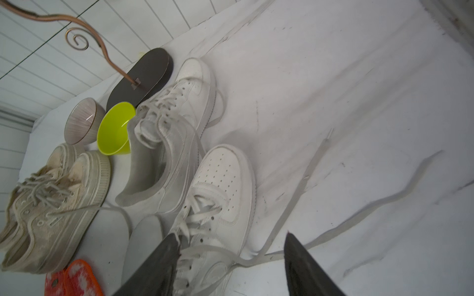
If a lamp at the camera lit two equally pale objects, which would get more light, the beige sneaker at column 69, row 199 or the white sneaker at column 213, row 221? the white sneaker
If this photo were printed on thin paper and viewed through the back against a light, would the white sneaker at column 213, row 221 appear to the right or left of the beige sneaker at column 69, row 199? left
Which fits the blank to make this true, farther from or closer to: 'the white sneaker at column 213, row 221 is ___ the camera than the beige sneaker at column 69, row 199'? closer to
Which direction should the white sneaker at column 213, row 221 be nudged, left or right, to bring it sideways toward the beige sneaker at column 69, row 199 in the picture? left
